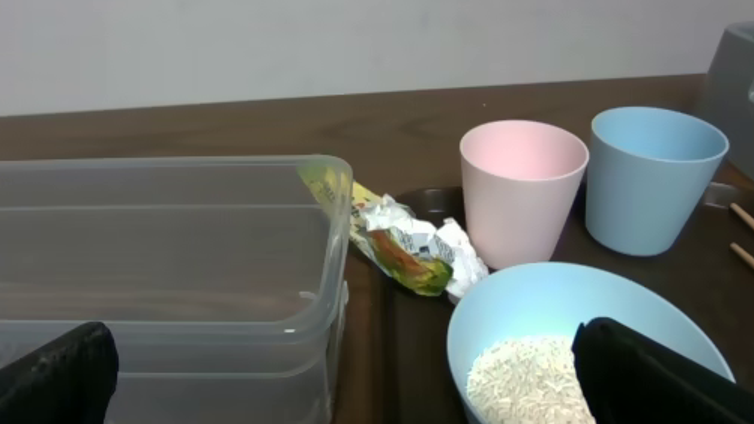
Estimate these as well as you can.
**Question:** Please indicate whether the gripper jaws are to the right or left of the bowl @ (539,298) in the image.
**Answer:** left

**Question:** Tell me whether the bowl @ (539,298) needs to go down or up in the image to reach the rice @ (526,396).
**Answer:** down

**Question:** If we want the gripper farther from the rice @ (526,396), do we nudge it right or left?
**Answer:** left

